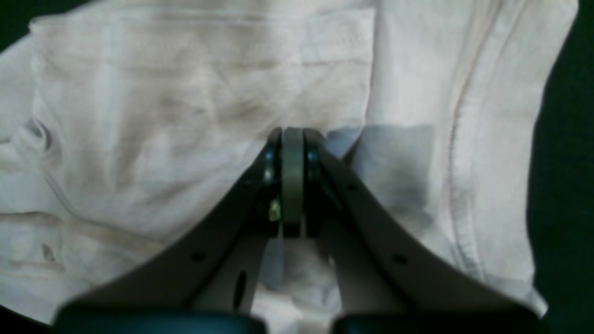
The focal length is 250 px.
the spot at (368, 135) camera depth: 0.11 metres.
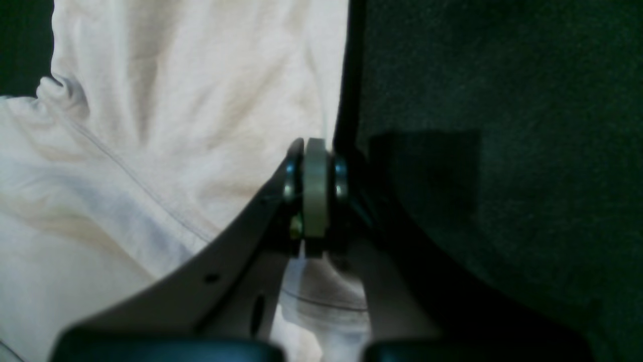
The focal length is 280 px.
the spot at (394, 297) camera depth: 0.06 metres.
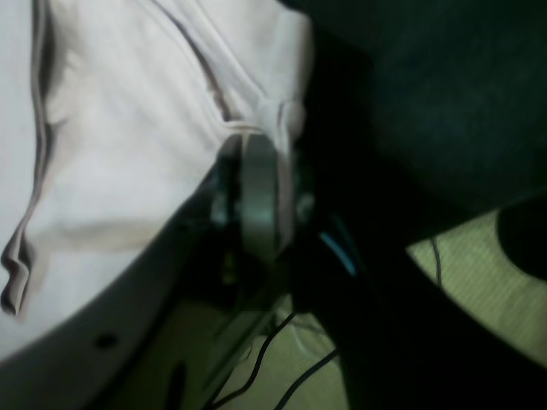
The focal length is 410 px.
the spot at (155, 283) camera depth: 0.07 metres.
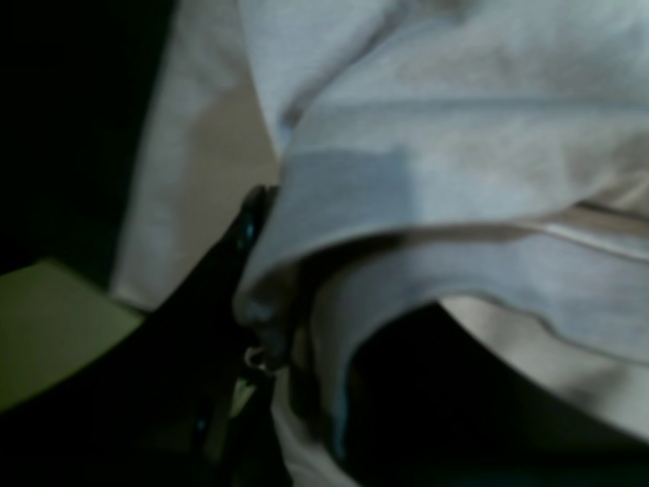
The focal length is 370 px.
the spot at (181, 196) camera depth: 0.16 metres.
